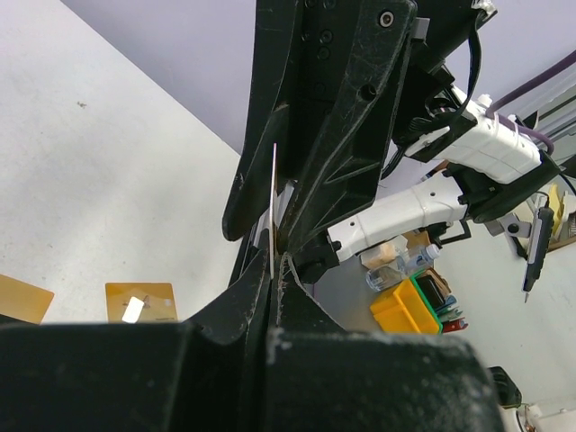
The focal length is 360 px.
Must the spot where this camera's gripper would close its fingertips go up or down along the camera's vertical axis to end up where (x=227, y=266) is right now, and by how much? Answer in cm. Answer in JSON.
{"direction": "down", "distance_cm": 5.6}

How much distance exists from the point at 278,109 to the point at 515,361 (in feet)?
8.61

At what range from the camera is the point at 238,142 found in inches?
30.48

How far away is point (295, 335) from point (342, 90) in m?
0.14

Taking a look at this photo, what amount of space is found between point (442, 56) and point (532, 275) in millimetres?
538

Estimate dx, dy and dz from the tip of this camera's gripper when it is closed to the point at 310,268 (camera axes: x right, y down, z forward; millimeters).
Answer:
(41, 56, 387)

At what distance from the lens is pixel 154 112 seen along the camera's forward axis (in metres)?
0.62

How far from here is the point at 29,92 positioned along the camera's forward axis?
459mm

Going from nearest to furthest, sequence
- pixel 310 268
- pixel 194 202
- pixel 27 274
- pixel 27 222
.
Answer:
pixel 27 274, pixel 27 222, pixel 310 268, pixel 194 202

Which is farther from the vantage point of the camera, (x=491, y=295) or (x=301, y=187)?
(x=491, y=295)

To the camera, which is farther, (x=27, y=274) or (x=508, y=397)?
(x=508, y=397)

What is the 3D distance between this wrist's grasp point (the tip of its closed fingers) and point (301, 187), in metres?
0.03

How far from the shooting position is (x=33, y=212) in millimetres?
385

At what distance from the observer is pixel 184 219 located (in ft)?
1.78

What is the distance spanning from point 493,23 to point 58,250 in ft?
2.49

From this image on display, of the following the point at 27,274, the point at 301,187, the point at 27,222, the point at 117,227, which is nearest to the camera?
the point at 301,187

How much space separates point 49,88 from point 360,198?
1.641 feet

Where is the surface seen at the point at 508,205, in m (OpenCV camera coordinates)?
(0.301, -0.019, 0.474)

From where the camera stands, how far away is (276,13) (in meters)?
0.17

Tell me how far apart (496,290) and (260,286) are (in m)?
2.62

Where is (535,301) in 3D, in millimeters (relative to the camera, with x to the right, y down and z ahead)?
(1553, 504, 2174)

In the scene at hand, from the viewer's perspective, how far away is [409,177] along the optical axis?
2.613 ft

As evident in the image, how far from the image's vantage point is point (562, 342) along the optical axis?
6.902 feet

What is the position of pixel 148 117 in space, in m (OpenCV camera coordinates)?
(-0.237, -0.176, 0.603)

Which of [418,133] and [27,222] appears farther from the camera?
[27,222]

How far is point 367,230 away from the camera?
50.9 centimetres

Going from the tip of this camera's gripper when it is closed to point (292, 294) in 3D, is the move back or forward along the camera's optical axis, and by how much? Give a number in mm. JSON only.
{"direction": "back", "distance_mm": 53}
